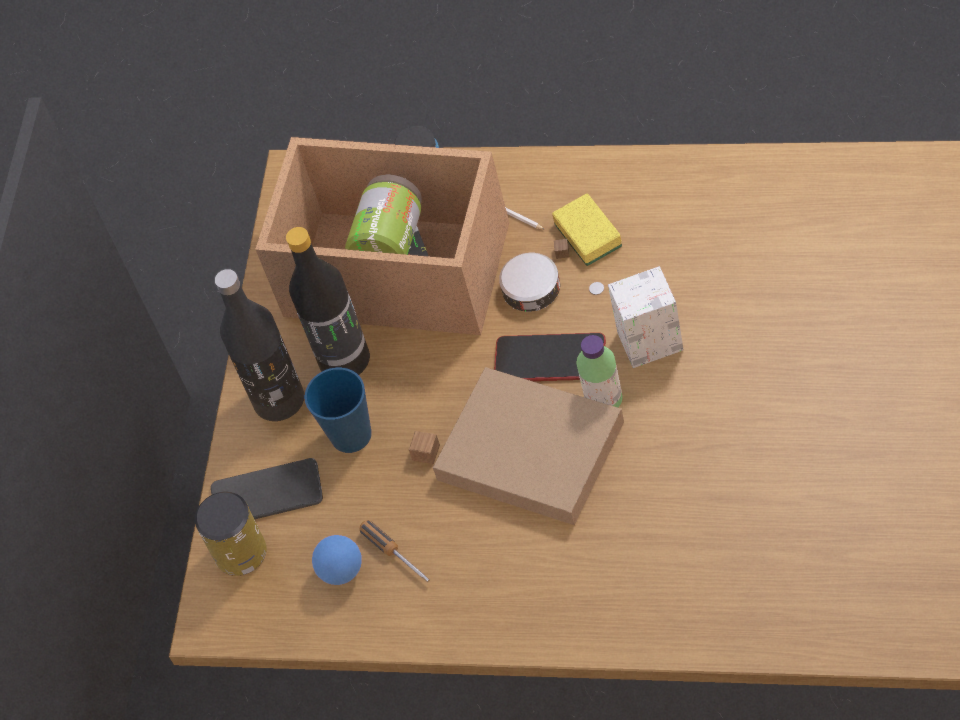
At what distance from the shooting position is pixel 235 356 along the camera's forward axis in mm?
3142

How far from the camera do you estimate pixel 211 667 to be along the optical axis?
3.920 m

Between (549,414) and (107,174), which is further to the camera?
(107,174)

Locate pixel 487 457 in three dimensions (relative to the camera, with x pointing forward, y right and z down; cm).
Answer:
(314.1, 1.0, 13.3)

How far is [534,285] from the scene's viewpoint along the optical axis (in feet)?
10.780

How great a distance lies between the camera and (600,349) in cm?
308.6

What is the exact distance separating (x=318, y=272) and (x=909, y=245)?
2.760ft

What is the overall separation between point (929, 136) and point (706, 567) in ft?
5.005

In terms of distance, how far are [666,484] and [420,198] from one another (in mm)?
555

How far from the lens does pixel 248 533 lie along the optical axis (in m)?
3.079

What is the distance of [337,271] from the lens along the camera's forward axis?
3.156 metres

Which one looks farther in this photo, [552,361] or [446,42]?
[446,42]

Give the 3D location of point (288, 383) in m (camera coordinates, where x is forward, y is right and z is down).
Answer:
(3.220, -0.268, 0.033)

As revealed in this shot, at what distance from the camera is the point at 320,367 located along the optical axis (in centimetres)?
328.9

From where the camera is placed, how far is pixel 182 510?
4.102 metres

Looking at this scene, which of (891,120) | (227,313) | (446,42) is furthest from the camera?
(446,42)

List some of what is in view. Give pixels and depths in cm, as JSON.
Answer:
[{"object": "jar", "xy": [386, 216], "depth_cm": 323.0}, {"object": "phone", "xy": [276, 488], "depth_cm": 320.1}]

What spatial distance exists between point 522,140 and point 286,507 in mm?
1446
